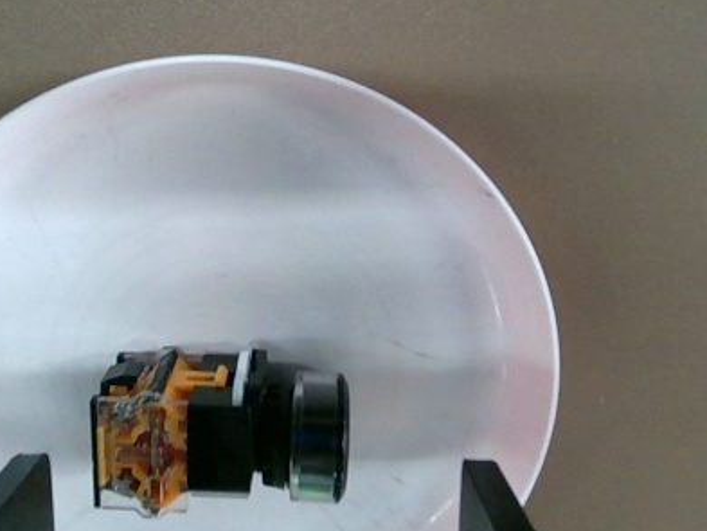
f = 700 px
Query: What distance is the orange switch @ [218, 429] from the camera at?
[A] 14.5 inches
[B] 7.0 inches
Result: B
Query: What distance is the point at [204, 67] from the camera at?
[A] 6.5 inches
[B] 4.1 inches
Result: A
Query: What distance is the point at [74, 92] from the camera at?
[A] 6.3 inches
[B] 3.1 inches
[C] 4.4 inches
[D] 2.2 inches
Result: A
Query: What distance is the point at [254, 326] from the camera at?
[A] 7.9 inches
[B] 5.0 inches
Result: A
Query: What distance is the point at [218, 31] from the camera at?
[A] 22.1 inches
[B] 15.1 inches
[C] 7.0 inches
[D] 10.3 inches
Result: C
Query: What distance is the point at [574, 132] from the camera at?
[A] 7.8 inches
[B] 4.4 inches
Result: A
